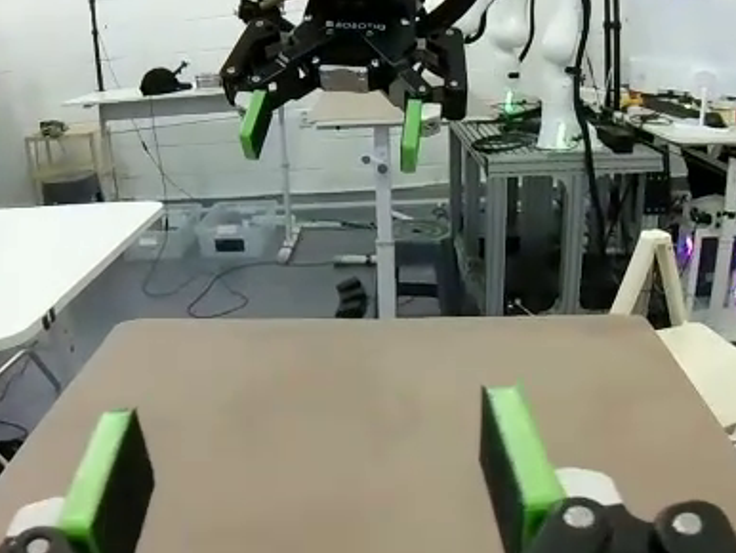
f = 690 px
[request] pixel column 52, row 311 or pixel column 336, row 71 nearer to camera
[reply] pixel column 336, row 71
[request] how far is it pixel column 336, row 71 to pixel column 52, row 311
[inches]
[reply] approximately 22.7 in
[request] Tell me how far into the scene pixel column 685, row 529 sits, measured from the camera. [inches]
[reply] approximately 3.9 in
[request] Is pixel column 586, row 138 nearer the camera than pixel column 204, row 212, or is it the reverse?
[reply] pixel column 586, row 138
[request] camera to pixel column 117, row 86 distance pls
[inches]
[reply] approximately 148.4 in
